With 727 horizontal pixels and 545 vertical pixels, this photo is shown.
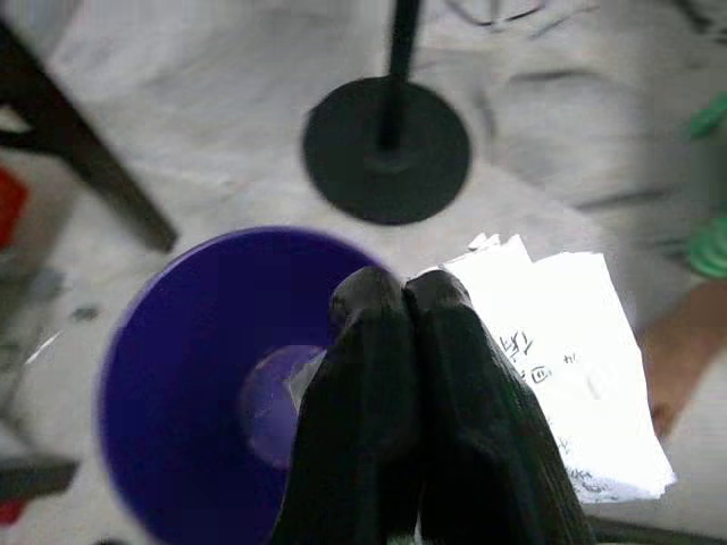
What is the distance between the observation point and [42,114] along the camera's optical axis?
41.0 centimetres

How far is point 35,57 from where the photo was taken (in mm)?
381

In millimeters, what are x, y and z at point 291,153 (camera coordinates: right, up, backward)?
(-120, 200, -783)

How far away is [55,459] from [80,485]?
0.154 feet

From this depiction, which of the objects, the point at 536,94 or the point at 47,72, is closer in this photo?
the point at 47,72

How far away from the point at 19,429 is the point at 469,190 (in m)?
0.739

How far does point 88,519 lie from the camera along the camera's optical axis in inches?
22.94

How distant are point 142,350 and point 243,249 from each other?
0.393 ft

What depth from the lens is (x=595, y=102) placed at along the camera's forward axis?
0.843 metres

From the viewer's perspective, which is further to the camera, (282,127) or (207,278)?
(282,127)

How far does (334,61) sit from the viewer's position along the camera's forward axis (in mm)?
843

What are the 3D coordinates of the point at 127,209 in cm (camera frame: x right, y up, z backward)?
(-29.6, 7.9, -58.1)

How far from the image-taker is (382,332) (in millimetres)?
67

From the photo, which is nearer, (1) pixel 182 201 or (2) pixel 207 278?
(2) pixel 207 278

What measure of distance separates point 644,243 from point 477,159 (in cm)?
32.1

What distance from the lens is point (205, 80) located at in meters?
0.824

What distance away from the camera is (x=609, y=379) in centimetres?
10.9
